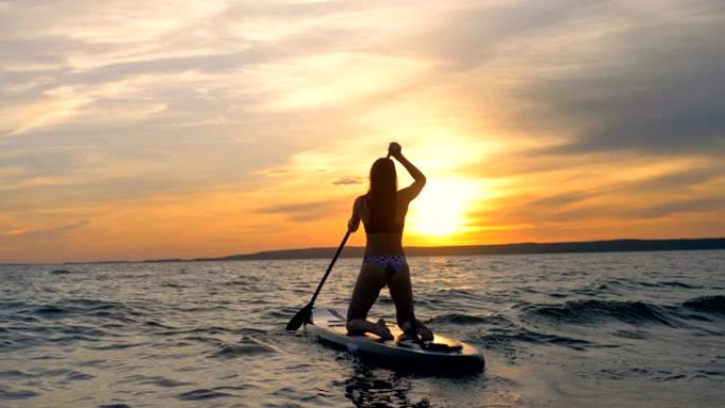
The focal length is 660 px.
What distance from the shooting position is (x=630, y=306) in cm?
1689

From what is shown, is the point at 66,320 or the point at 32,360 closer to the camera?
the point at 32,360

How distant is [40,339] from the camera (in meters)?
12.4

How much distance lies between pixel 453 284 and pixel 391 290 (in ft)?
74.7

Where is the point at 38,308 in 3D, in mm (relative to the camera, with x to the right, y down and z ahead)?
(-9181, 2975, 18578)

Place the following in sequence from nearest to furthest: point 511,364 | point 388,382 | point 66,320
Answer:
1. point 388,382
2. point 511,364
3. point 66,320

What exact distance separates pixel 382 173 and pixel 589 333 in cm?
679

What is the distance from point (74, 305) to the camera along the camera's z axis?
65.0 ft

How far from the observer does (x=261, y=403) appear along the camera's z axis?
7.22 meters

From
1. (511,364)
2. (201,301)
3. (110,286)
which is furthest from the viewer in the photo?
(110,286)

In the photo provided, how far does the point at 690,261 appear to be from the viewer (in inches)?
3105

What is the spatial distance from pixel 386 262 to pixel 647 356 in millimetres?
4518

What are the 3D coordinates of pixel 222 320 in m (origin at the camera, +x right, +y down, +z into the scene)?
(-3.31, 2.75, 15.46)

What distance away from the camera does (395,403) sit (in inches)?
275

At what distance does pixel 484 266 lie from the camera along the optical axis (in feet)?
248

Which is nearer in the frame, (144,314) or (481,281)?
(144,314)

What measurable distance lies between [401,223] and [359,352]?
2.03m

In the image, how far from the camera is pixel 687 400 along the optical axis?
7.27m

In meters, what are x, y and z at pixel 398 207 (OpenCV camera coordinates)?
(0.50, 0.04, 9.16)

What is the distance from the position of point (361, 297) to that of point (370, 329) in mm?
535

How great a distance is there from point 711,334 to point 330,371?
8.70 m

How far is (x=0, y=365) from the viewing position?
962cm
